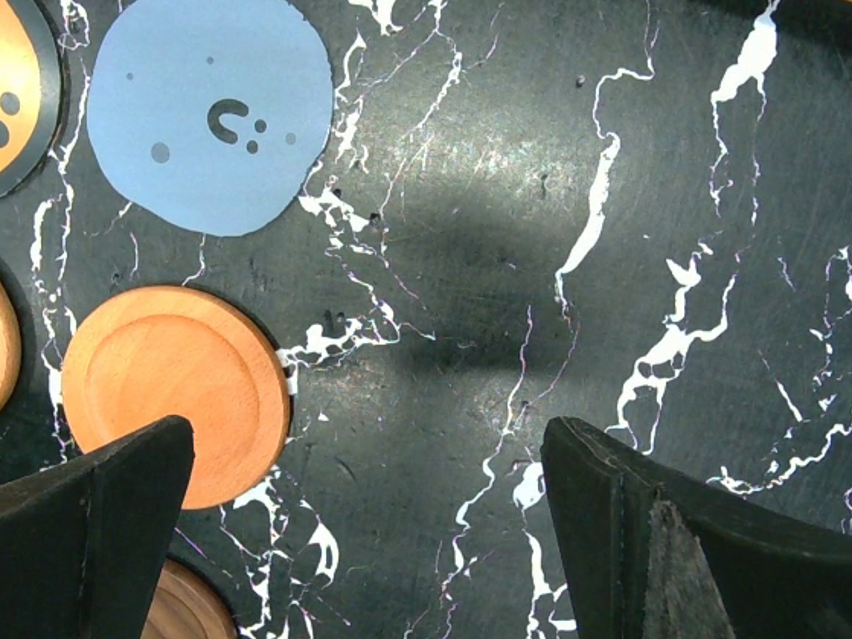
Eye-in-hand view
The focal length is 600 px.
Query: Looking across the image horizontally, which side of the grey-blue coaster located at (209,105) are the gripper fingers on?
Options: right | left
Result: right
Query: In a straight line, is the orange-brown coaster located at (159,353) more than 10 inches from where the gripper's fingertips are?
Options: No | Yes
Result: No
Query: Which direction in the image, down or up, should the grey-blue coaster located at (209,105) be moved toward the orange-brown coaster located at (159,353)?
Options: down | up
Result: down
